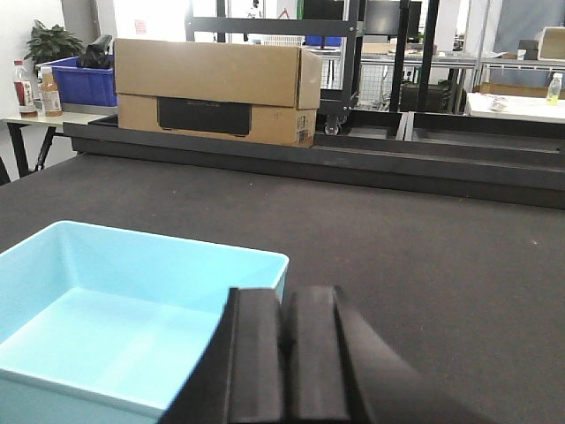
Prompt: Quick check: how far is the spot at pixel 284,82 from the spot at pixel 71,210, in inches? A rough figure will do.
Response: They're about 21 inches apart.

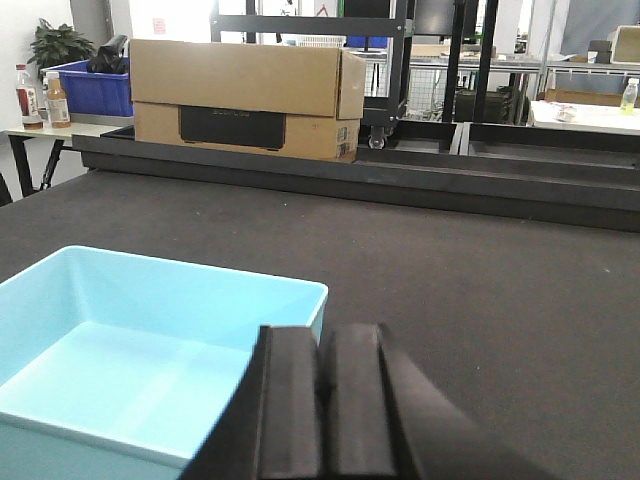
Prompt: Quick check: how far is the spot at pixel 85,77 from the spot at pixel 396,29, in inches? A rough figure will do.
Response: They're about 44 inches apart.

